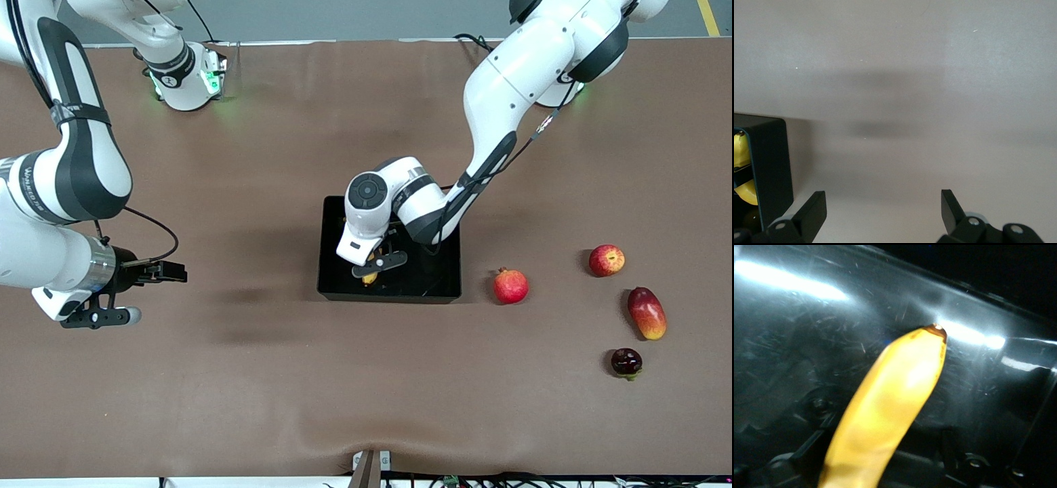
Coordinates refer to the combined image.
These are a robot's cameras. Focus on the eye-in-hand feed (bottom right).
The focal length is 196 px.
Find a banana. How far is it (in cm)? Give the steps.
Pixel: (891, 397)
Edges: (855, 392), (910, 425)
Apparent size = sqrt((910 - 855)^2 + (425 - 392)^2) = 64 px
Real size ≈ 3.5 cm
Distance = focal length * real size / apparent size = 196 * 3.5 / 64 = 10.7 cm
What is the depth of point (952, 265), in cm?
11.3
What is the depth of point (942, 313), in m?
0.126
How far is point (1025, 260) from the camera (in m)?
0.091
